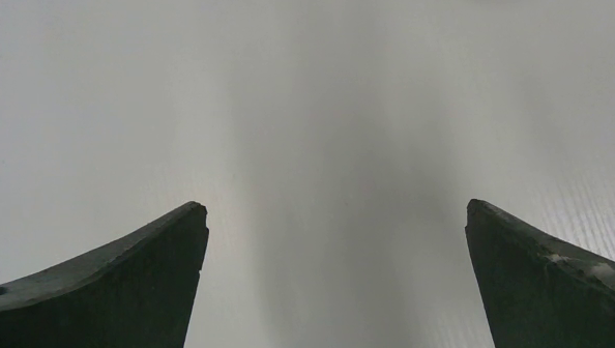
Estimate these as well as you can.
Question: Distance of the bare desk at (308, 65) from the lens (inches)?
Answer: Somewhere near 13.0 inches.

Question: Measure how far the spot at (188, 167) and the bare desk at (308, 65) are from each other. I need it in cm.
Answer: About 12.3 centimeters apart.

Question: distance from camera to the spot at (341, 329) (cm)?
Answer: Somewhere near 29.2 centimeters.

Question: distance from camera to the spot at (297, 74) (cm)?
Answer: Around 33.3 centimeters.

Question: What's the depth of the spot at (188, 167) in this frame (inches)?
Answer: It's about 14.1 inches away.

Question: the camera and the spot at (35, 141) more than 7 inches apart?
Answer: yes

